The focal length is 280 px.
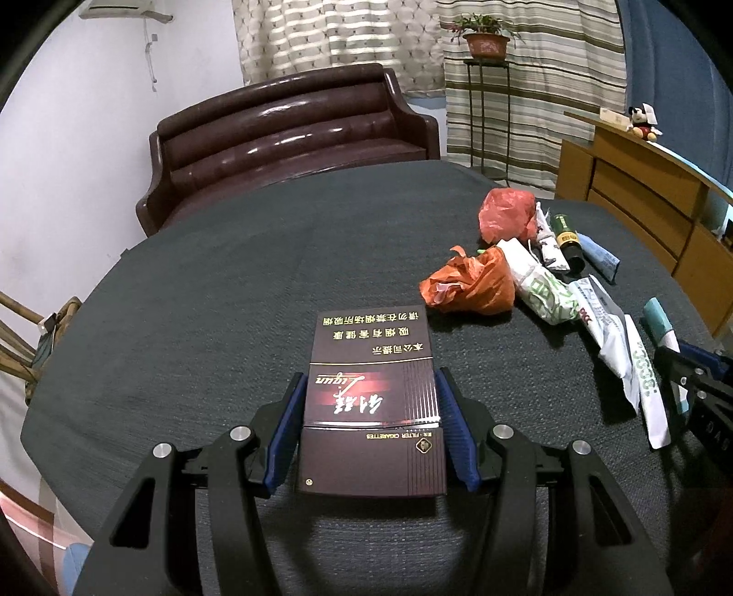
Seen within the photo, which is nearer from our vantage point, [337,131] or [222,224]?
[222,224]

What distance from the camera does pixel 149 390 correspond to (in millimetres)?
152

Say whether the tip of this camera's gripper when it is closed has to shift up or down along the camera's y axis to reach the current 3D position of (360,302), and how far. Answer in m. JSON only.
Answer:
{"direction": "up", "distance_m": 0.040}

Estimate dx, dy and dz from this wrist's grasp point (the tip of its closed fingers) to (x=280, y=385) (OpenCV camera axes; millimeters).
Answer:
(-52, 9, 21)

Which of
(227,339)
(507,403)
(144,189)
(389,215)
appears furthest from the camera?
(144,189)

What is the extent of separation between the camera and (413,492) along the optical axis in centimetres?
8.0

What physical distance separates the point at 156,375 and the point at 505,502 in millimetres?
224

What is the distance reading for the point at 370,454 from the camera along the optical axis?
0.298ft

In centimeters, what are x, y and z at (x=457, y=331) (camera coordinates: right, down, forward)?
(5.3, 1.3, 16.8)

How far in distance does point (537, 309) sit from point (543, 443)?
3.37 inches

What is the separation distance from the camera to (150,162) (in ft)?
4.295

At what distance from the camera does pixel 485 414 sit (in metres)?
0.084

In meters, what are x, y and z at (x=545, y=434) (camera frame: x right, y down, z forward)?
(0.087, 0.062, 0.111)

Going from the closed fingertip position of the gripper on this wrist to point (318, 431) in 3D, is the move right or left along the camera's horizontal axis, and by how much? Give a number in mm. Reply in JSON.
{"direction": "left", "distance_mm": 20}

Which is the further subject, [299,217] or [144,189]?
[144,189]

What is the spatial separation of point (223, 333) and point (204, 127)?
6.668ft

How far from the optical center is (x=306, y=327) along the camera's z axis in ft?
0.603

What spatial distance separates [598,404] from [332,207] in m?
0.331

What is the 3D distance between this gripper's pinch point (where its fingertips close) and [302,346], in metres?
0.061

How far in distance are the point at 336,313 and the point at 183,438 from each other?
12.0cm

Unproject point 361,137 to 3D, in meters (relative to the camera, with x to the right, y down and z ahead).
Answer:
(-0.069, -1.190, 1.686)

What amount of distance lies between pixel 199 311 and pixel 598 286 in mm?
311

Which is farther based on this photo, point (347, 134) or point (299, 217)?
point (347, 134)

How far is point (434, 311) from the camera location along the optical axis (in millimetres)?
182

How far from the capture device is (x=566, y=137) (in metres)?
1.286

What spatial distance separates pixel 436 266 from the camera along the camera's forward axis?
0.215 meters

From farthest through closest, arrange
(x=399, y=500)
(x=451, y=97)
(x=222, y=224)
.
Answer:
(x=451, y=97), (x=222, y=224), (x=399, y=500)
